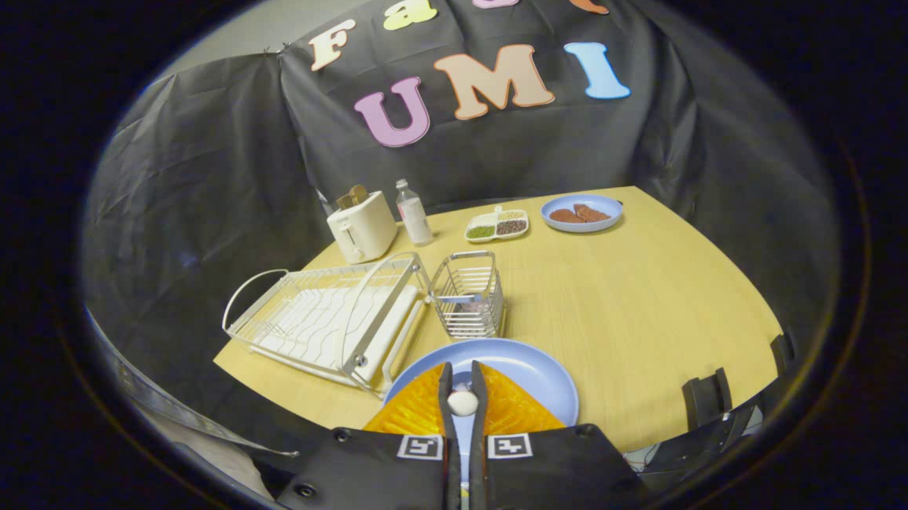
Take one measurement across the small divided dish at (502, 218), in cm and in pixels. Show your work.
Actual size: about 16.8 cm
Edges: (466, 227), (528, 218)
Size in pixels = sqrt((528 - 466)^2 + (227 - 218)^2) = 63 px
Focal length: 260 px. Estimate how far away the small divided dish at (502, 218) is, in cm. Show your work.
Depth = focal length * actual size / size in pixels = 260 * 16.8 / 63 = 69.3 cm
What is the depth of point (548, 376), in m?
0.26
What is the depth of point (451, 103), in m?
0.75
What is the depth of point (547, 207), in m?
0.65
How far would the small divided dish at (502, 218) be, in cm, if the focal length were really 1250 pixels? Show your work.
Depth = focal length * actual size / size in pixels = 1250 * 16.8 / 63 = 333.3 cm
